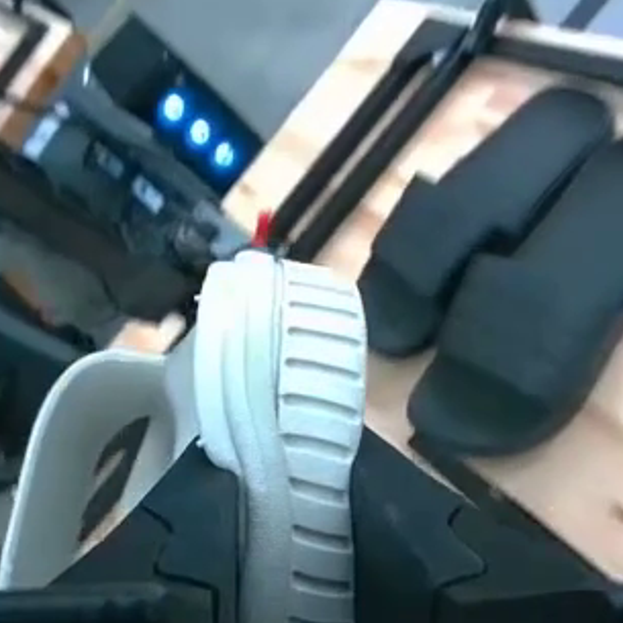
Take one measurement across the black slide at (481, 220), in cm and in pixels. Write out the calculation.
Physical span ≈ 8.1 cm
Endpoints: (438, 182), (510, 246)
Span in pixels = sqrt((510 - 438)^2 + (246 - 182)^2) = 96 px
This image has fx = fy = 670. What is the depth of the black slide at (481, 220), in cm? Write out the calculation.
Depth = focal length * physical span / span in pixels = 670 * 8.1 / 96 = 56.5 cm
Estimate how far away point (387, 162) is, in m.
0.679
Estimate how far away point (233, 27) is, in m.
2.860
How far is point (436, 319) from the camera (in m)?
0.526
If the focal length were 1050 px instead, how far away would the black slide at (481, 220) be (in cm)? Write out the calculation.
Depth = focal length * physical span / span in pixels = 1050 * 8.1 / 96 = 88.6 cm
